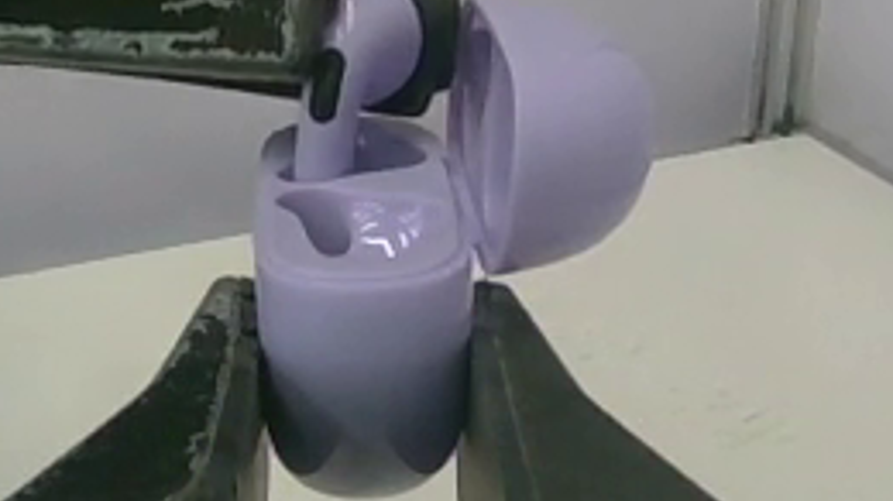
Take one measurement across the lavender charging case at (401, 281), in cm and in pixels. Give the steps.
Real size: about 4.8 cm
Edges: (313, 481), (524, 8)
Size in the image = sqrt((524 - 313)^2 + (481 - 8)^2) = 518 px
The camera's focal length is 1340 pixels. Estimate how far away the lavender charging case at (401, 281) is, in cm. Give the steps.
Distance = focal length * real size / size in the image = 1340 * 4.8 / 518 = 12.4 cm
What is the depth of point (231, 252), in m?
0.759
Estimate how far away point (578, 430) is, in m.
0.100
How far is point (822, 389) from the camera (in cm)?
63.1
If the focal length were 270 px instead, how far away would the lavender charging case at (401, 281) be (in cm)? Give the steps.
Distance = focal length * real size / size in the image = 270 * 4.8 / 518 = 2.5 cm
